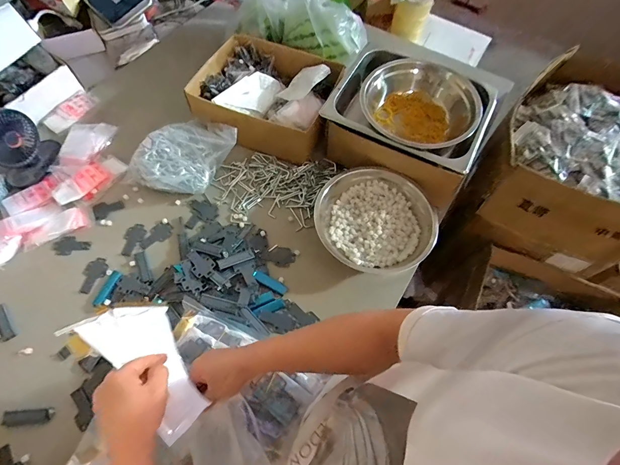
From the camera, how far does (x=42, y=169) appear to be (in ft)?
2.456

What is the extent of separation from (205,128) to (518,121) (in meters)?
0.757

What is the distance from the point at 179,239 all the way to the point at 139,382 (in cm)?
39.8

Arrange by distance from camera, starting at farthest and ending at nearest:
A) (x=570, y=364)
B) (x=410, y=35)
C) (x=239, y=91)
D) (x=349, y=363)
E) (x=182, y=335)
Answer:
(x=410, y=35) > (x=239, y=91) > (x=182, y=335) > (x=349, y=363) > (x=570, y=364)

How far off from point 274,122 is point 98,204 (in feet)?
1.479

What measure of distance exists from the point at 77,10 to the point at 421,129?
43.26 inches

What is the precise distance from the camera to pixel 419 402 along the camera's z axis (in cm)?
26.5

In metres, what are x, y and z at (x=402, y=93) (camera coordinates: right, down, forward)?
(0.222, -0.331, 0.772)

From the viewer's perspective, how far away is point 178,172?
729 mm

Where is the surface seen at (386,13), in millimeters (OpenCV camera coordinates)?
(258, -737, 1088)

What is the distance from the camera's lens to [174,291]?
65.4cm

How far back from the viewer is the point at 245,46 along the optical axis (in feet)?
2.794

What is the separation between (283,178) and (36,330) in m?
0.582

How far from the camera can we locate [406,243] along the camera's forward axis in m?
0.698

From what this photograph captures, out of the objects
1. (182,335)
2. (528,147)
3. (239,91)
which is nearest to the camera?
(182,335)

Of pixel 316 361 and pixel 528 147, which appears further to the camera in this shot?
pixel 528 147

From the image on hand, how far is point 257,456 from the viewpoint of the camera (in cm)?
46.7

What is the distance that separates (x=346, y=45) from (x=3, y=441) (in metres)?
1.057

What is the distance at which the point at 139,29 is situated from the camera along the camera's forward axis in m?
1.011

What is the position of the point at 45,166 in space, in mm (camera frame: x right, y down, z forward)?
(-614, -154, 752)

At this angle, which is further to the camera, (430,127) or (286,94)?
(286,94)

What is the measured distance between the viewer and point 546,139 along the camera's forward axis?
2.305 feet

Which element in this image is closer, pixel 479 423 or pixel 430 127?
pixel 479 423
